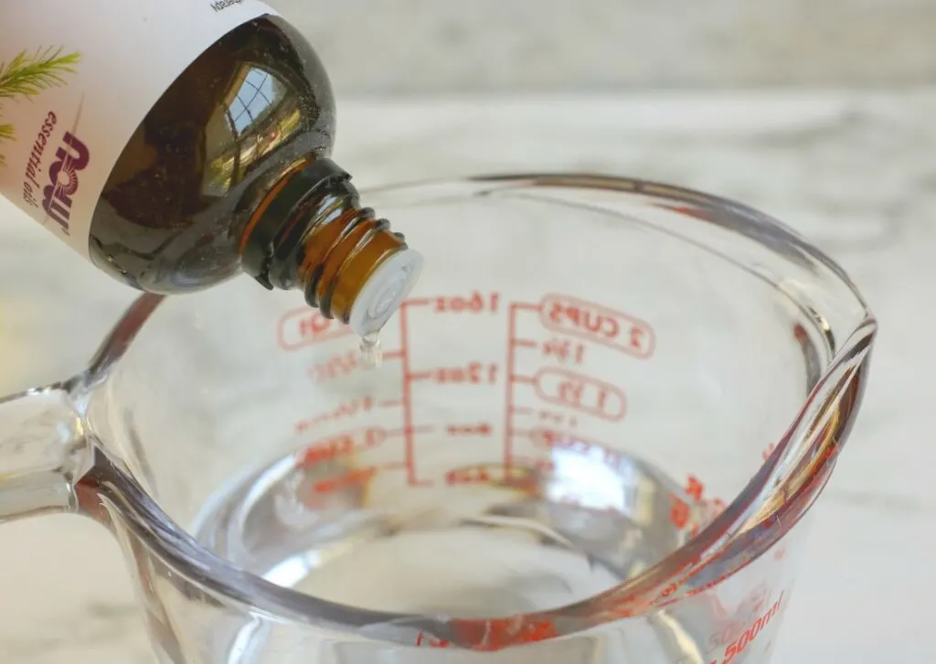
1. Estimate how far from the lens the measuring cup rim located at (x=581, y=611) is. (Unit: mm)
Around 229 millimetres
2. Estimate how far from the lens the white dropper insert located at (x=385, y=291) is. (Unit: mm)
Around 265 millimetres
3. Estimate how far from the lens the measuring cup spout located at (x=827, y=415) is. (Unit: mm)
Around 258 millimetres
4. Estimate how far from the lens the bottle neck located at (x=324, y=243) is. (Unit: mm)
Around 265 millimetres
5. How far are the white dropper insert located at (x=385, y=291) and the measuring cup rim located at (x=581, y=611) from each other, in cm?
Around 6 centimetres
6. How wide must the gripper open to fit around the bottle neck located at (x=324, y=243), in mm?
Around 19 millimetres
